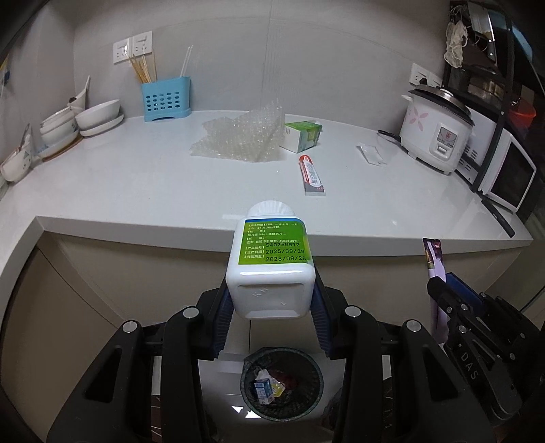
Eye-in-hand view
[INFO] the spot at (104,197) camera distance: 242 mm
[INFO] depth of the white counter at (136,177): 284 mm
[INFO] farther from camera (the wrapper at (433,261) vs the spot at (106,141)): the spot at (106,141)
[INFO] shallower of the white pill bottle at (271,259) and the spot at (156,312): the white pill bottle at (271,259)
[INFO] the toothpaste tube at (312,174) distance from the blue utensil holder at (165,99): 523 mm
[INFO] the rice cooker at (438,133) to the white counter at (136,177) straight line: 704 mm
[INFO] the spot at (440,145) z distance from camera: 407 mm
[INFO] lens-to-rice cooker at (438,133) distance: 394 mm
